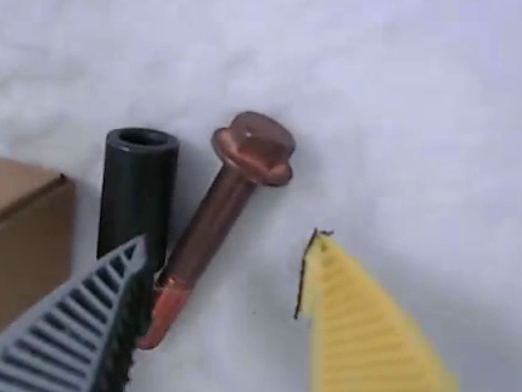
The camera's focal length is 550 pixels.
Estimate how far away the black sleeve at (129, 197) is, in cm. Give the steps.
Actual span ≈ 2.0 cm
Endpoints: (101, 195), (171, 202)
Span in the image = √((171 - 101)² + (202 - 195)²) = 70 px
Distance = focal length · actual span / span in the image = 550 · 2.0 / 70 = 15.7 cm
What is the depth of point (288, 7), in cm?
13.7
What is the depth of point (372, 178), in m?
0.144
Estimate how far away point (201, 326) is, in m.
0.168
